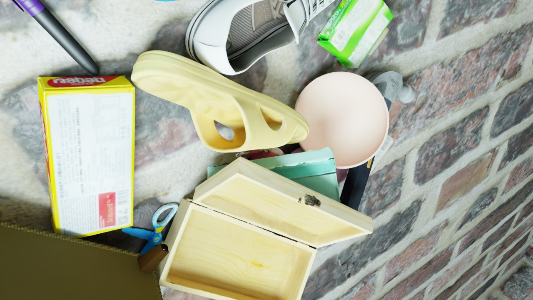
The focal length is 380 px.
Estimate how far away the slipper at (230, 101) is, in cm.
49.3
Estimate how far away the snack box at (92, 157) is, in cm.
45.1
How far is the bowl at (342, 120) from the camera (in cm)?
62.3
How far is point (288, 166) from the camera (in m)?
0.565
